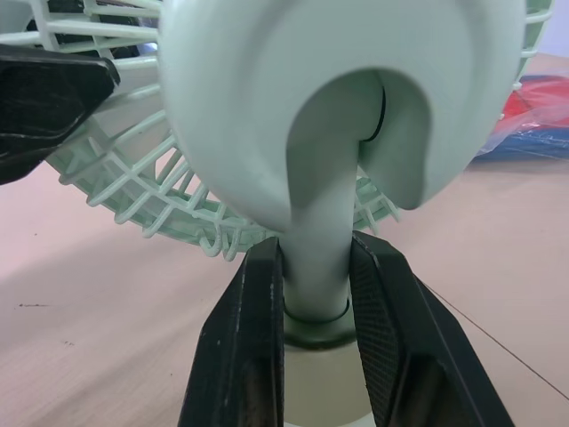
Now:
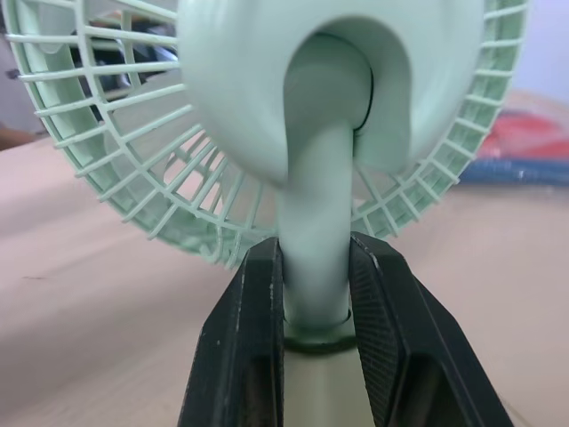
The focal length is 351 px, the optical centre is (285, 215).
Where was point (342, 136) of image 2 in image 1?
moved
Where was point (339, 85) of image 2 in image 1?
moved
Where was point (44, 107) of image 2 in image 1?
out of view
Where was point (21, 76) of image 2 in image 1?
out of view
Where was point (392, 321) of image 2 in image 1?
on the gripper
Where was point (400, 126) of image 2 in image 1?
moved
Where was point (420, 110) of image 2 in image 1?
moved
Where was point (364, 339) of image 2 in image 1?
on the gripper
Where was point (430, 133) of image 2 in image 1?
moved
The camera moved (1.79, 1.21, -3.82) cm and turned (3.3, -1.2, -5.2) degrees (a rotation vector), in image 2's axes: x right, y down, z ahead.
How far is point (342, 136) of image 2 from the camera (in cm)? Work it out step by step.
Match in image 1: it moved, so can't triangulate
Depth by eye: about 7.2 cm
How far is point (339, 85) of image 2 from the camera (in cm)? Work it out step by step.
Match in image 1: it moved, so can't triangulate
Depth by eye: about 6.7 cm
